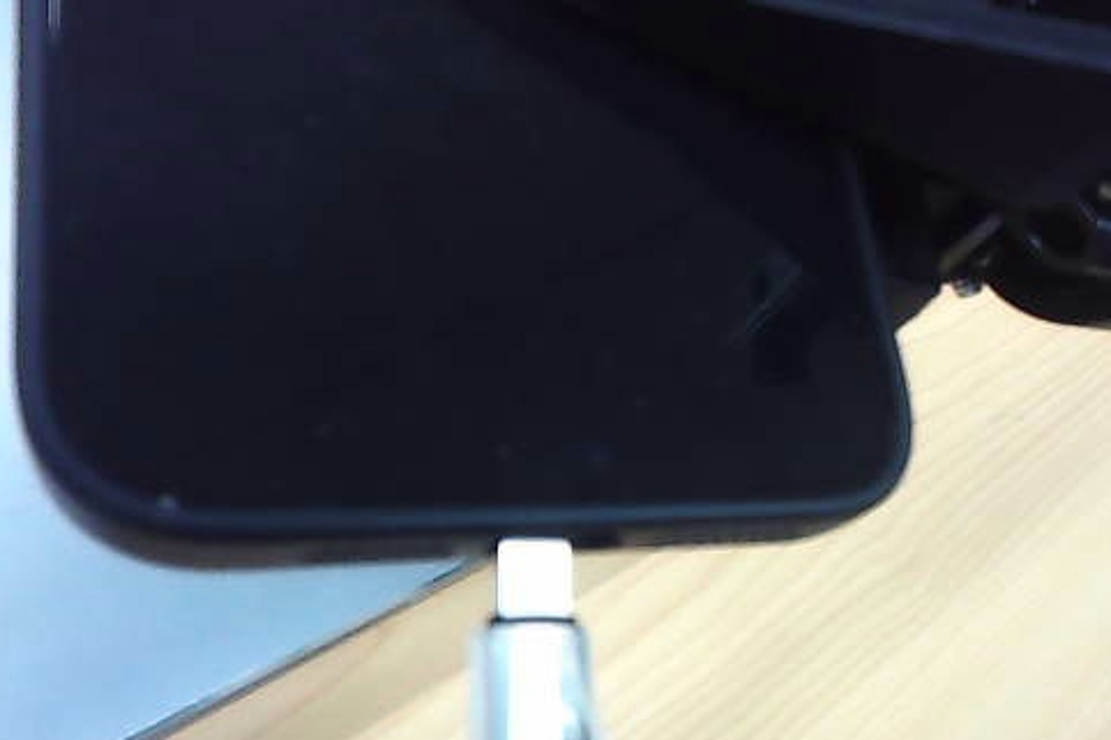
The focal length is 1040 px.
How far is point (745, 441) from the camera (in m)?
0.096
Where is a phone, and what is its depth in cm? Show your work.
Pixel: (402, 266)
Endpoints: (19, 253), (877, 253)
Apparent size = 877 − 19 = 858 px
True size ≈ 7.8 cm
Depth = focal length × true size ÷ apparent size = 1040 × 7.8 ÷ 858 = 9.5 cm
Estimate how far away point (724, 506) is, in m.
0.092
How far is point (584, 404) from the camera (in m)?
0.090
